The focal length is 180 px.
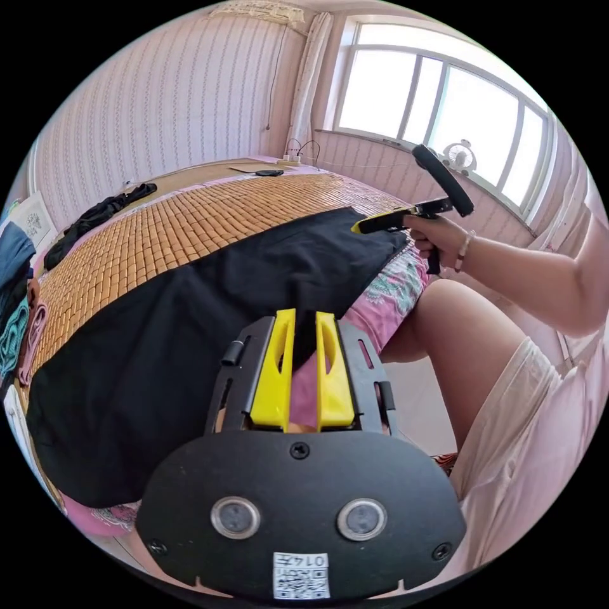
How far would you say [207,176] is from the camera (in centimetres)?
77.5

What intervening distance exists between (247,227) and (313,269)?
239 millimetres

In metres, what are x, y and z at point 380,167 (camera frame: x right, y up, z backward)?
(0.658, 1.265, -1.186)

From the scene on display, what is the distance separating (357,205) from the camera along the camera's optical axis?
2.041 ft

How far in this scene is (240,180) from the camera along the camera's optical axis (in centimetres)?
70.9

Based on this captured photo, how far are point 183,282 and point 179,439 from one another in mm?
215

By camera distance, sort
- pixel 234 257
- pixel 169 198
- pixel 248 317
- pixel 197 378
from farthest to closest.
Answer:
pixel 169 198 > pixel 234 257 > pixel 248 317 > pixel 197 378

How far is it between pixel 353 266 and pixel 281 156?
7.021ft

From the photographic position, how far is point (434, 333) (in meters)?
0.283

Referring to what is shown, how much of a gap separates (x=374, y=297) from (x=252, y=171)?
106.9 cm

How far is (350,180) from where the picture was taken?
3.194 feet

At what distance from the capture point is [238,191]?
1.928 feet

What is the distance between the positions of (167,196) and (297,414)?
37.98 inches

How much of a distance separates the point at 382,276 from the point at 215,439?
1.227 ft

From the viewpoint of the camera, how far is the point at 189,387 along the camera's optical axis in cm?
16.0

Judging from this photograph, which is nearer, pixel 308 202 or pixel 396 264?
pixel 396 264

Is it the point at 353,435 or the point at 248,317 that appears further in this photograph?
the point at 248,317

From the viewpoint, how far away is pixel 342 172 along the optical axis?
144.7 centimetres

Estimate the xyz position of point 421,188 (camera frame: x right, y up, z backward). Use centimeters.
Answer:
(94.8, 100.3, -107.6)

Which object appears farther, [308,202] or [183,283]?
[308,202]

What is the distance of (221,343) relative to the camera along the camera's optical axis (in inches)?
7.99

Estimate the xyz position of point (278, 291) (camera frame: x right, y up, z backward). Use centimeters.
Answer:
(-4.1, 3.0, -26.7)

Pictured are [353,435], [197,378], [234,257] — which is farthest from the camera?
[234,257]
